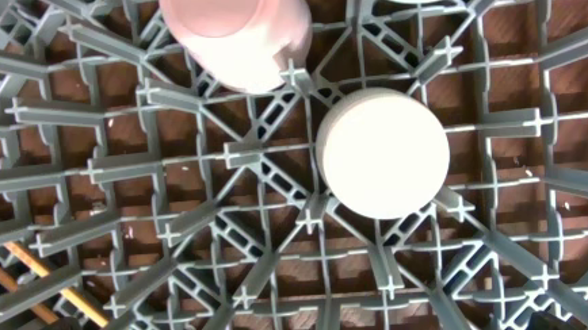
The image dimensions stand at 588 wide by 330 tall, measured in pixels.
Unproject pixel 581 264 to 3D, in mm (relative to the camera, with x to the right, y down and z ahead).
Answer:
(195, 67, 291)

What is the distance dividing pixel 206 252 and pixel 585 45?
0.863 feet

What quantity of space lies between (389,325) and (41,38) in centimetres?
32.1

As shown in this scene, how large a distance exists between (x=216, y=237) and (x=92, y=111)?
11.9cm

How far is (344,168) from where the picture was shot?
0.615 feet

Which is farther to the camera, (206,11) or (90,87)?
(90,87)

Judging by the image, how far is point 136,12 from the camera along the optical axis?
304 mm

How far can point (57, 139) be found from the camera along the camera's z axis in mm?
321

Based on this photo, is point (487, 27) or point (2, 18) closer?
point (487, 27)

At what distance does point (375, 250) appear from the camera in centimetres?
29.2

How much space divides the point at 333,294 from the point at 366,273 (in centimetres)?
2.8

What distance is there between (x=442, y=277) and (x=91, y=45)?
0.258 meters

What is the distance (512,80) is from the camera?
0.290 meters

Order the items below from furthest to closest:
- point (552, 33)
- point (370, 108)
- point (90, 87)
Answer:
point (90, 87)
point (552, 33)
point (370, 108)

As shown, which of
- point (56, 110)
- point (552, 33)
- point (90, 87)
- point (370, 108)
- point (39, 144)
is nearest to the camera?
point (370, 108)

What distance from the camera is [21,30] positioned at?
0.317m

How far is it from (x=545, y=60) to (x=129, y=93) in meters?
0.275

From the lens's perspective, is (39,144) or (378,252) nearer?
(378,252)

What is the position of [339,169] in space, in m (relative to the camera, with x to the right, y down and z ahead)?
(0.019, 0.002, 0.188)

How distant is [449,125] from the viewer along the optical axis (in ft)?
0.976

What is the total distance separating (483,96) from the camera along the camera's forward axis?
27.8cm

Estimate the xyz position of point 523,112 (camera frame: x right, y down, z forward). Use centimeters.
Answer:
(12.7, -2.9, 24.4)

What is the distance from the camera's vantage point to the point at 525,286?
291 mm
